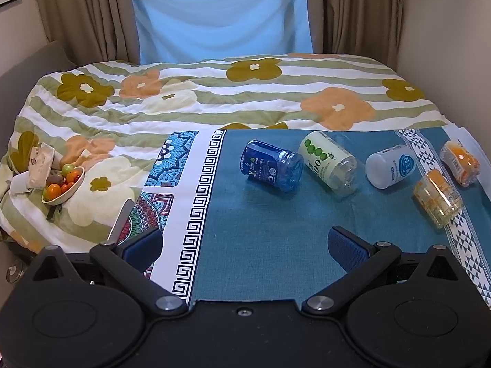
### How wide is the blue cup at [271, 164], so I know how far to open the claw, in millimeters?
59

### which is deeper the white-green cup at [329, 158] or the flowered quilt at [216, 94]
flowered quilt

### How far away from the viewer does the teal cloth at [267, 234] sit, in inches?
14

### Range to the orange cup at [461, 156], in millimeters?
355

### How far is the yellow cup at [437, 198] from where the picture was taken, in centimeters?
30

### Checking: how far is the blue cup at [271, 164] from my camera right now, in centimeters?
38

